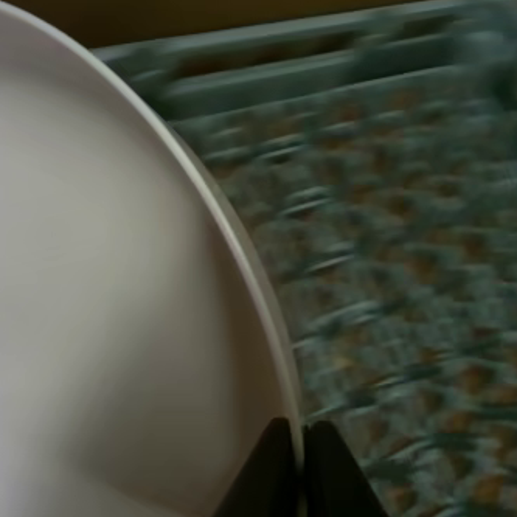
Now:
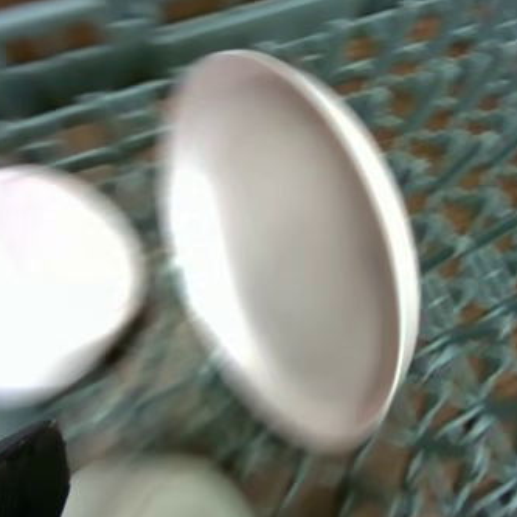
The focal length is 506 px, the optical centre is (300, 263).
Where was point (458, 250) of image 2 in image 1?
[412, 299]
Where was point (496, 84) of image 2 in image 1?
[462, 153]
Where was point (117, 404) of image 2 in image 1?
hidden
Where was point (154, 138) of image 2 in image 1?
hidden
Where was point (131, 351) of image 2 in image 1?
hidden
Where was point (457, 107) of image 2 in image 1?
[426, 171]
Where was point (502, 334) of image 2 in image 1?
[450, 373]
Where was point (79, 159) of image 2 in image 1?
hidden
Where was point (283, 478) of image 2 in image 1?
hidden
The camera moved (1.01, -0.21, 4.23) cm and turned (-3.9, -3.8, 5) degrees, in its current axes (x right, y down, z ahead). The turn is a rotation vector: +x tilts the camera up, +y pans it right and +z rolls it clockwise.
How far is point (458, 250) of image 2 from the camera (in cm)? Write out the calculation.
Match in image 1: (412, 299)
Lens distortion: small
Without the rotation = (412, 299) rotated by (3.9, 3.8, -5) degrees = (449, 253)
Shift in x = 449 − 458 = -9 px, too small to triangulate
Depth ≈ 36.9 cm
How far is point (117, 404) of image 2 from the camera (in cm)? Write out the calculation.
Match in image 1: hidden, so can't triangulate
Depth ≈ 30.7 cm
